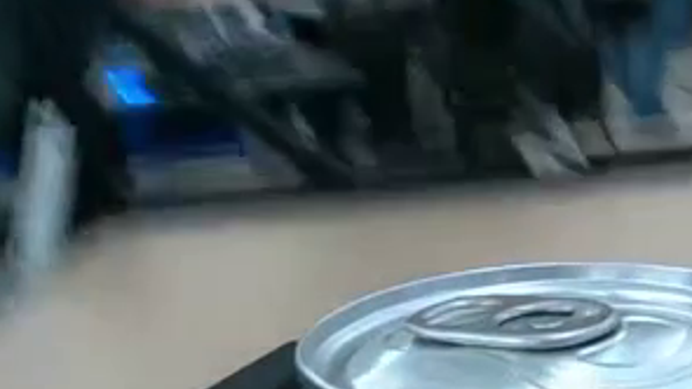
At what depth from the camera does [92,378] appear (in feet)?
1.610

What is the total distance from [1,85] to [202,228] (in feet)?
0.668

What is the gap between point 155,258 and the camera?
2.264 feet

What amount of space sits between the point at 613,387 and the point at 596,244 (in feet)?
1.711

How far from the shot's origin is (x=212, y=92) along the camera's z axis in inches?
27.72

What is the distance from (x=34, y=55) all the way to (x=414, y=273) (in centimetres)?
37.1

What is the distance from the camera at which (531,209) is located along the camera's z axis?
670mm

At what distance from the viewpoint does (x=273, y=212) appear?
0.774 metres

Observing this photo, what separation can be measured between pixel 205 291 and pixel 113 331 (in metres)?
0.074

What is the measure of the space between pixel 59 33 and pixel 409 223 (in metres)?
0.334

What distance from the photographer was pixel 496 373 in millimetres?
81

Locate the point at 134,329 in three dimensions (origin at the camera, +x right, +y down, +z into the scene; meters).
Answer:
(-0.144, 0.095, 0.552)

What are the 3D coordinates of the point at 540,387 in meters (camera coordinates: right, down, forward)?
(0.020, 0.020, 0.077)

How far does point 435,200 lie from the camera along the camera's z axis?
737 mm

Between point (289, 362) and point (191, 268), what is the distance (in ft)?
1.886

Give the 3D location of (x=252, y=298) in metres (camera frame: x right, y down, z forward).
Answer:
(-0.066, 0.077, 0.571)

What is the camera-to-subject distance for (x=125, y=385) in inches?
18.61

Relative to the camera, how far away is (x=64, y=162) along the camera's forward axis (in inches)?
27.68
